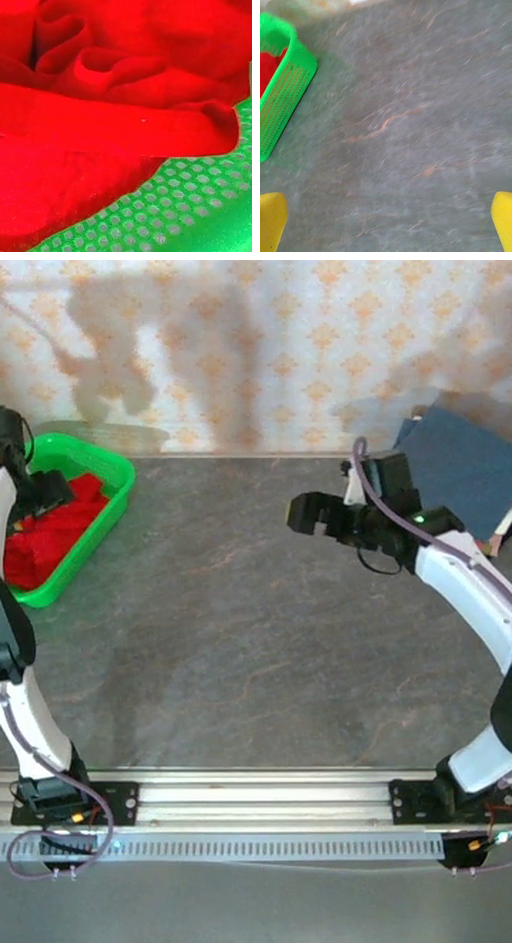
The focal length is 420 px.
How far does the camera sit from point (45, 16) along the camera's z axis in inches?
6.58

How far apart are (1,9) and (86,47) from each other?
36 millimetres

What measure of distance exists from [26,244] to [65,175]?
0.174 feet

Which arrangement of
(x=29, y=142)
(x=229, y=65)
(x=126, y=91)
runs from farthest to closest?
(x=229, y=65), (x=126, y=91), (x=29, y=142)

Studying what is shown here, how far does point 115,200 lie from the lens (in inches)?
8.47

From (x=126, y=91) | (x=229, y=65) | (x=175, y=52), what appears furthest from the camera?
(x=229, y=65)

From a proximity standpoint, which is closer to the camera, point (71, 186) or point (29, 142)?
point (29, 142)

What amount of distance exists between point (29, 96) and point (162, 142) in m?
0.07

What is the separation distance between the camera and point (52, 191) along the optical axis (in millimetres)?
182

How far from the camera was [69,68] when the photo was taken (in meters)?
0.17

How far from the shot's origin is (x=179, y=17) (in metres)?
0.21

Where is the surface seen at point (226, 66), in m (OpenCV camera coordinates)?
(0.056, -0.034, 0.251)

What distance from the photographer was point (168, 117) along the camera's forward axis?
194mm

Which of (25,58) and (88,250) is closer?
(25,58)

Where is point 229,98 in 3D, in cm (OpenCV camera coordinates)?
(5.8, -1.5, 24.8)

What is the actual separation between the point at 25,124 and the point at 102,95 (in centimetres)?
3.7

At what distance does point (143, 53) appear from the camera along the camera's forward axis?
19.2 centimetres

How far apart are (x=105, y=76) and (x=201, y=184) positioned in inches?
2.92

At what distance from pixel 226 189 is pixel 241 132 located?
4.5cm

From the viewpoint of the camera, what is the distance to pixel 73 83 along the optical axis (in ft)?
0.54

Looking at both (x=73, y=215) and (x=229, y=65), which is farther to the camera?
(x=229, y=65)

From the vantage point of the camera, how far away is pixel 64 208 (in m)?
0.19

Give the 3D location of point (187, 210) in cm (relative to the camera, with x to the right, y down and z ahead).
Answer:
(2.7, 3.8, 19.5)
